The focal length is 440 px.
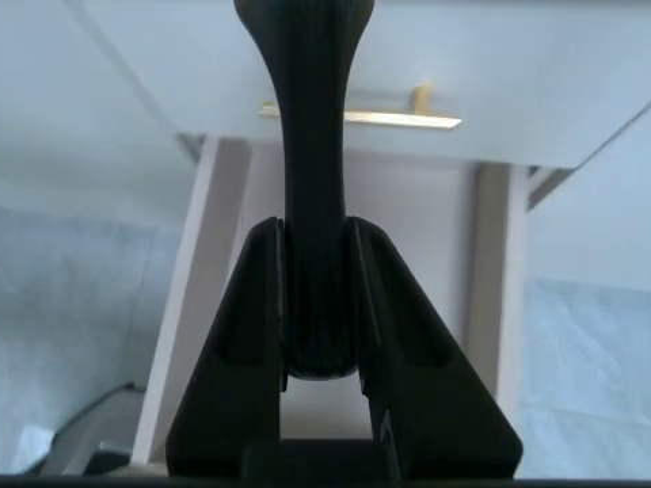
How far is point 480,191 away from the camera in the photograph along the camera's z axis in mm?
580

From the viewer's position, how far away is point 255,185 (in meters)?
0.624

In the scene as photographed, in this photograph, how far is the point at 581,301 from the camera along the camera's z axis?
0.934 meters

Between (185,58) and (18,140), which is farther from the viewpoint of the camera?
(18,140)

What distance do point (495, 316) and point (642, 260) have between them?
16.18 inches

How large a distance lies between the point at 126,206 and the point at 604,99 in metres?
0.716

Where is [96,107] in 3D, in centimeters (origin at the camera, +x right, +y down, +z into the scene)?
(-21.8, -13.0, 40.1)

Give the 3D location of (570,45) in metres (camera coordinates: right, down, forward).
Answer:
(0.141, -0.115, 0.269)

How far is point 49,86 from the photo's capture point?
36.9 cm

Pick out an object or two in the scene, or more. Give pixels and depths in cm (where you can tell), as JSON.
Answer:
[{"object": "open drawer", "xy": [201, 258], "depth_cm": 50.5}, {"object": "spoon", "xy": [304, 134]}]

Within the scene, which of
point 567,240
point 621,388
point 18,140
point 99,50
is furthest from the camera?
point 621,388

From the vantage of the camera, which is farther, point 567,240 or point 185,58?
point 567,240

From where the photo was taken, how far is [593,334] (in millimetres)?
922

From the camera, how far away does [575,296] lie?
93.7 cm

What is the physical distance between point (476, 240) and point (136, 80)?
0.433 metres

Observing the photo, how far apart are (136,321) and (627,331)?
103.7cm

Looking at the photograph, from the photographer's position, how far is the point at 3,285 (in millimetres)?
1055

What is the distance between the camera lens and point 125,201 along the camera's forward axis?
743 mm
